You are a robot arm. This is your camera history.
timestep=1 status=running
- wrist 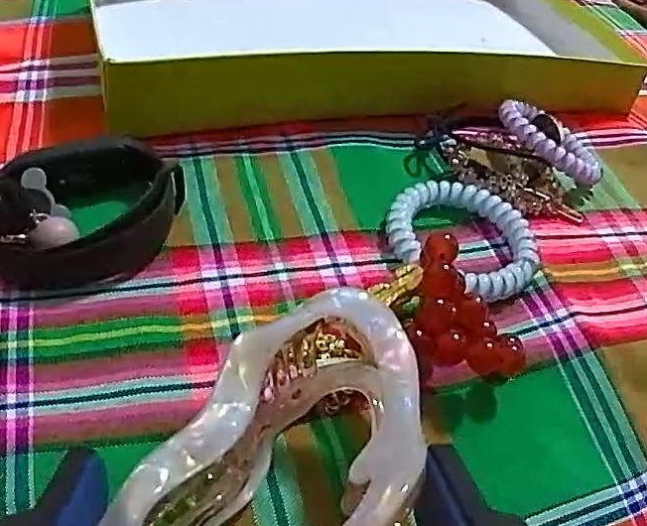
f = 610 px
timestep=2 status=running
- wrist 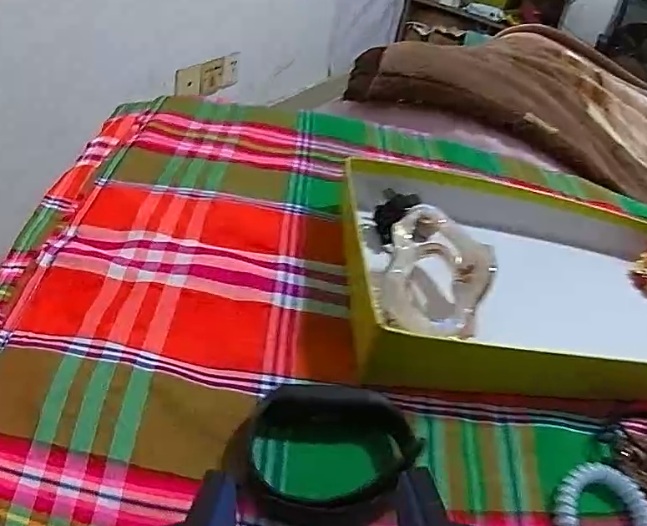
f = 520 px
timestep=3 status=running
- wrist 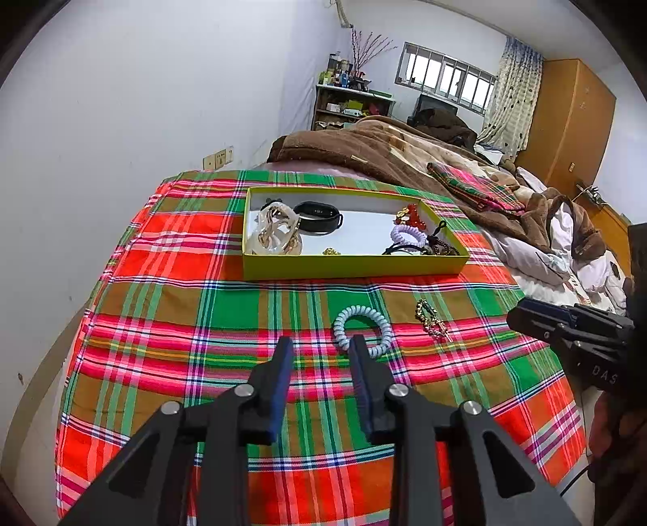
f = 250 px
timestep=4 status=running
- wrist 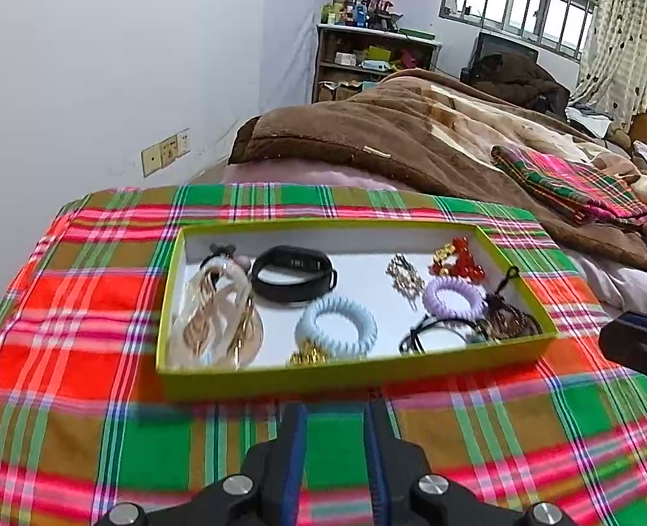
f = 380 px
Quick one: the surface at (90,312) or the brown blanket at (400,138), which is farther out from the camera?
the brown blanket at (400,138)
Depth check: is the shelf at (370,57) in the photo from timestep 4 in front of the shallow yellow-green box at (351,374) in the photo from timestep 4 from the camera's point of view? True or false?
False
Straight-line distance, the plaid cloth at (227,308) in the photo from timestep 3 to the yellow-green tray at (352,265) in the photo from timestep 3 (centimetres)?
Just about 12.9 centimetres.
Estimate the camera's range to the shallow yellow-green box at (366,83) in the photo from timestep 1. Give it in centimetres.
23.6 centimetres, roughly.
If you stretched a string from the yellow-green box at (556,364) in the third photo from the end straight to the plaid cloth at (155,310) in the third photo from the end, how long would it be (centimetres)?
approx 18.2 centimetres
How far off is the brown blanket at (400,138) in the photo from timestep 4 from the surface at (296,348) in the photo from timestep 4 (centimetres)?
46.8 centimetres
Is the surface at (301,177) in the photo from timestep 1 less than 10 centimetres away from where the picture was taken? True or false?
False
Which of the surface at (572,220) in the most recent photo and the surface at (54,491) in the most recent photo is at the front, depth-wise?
Looks like the surface at (54,491) in the most recent photo.
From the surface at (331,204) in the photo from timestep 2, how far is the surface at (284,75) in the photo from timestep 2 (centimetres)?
135.4 centimetres or so.
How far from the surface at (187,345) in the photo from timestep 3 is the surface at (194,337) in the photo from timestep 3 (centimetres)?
Just about 1.1 centimetres.
